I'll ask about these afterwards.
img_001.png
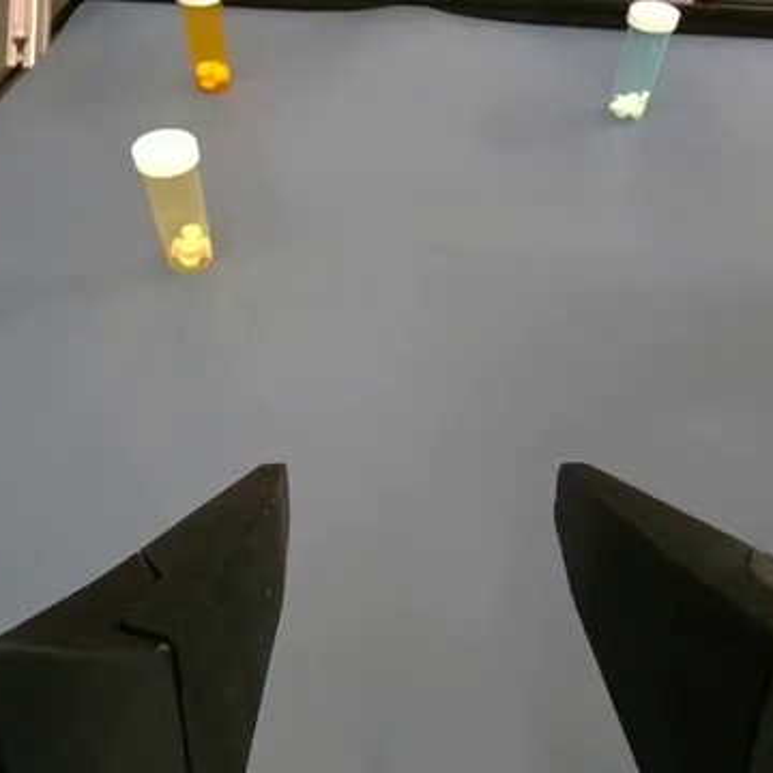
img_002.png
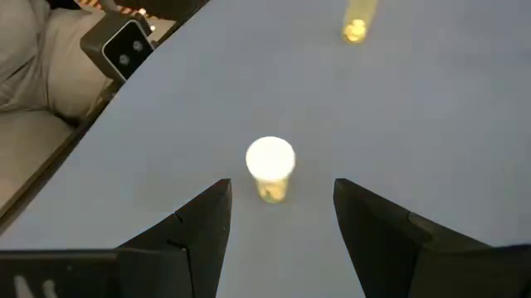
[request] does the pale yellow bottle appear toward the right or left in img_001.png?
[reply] Left
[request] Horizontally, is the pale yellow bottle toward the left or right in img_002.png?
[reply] Right
